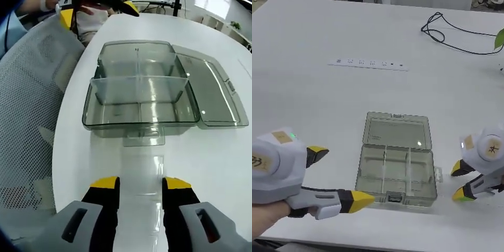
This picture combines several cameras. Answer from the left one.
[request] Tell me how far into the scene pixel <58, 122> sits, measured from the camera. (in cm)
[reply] 15.9 cm
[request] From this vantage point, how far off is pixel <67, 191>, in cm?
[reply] 11.9 cm
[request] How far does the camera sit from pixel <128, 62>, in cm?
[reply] 19.1 cm
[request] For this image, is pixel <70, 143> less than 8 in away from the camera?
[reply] yes
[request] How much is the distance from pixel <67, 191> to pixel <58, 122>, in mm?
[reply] 106 mm
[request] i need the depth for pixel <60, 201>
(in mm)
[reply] 113 mm
